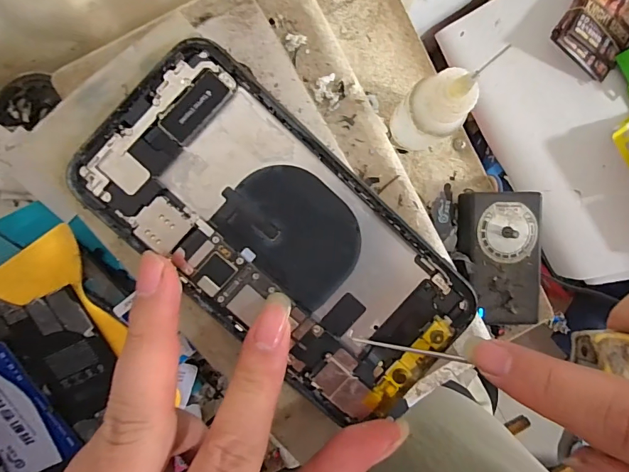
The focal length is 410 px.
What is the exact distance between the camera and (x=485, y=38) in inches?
28.21

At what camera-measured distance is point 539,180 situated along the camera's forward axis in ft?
2.52

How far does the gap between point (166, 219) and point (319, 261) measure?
0.06 metres

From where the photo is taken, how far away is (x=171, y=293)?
0.15 meters

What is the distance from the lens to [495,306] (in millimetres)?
262

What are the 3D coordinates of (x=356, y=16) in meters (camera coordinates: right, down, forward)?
(0.030, -0.152, 0.280)

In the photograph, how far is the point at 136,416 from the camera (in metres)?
0.14

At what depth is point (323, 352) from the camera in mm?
159

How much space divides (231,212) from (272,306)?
39 millimetres

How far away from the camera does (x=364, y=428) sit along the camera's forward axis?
15.0 centimetres

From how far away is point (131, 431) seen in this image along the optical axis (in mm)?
134

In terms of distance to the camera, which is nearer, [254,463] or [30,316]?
[254,463]

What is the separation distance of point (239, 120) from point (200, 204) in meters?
0.04

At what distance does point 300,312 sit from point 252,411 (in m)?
0.04

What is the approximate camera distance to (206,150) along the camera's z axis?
0.519ft

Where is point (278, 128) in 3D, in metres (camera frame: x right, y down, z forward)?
(-0.013, -0.041, 0.156)

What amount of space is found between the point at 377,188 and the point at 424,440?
215mm

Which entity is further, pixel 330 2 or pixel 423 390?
pixel 330 2

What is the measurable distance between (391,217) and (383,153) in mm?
70

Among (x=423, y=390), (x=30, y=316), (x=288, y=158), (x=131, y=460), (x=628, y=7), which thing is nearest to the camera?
(x=131, y=460)

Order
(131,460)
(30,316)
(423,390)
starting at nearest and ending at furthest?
(131,460) < (423,390) < (30,316)

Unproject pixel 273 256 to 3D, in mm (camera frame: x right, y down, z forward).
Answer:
(-15, 8, 161)

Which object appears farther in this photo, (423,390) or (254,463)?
(423,390)
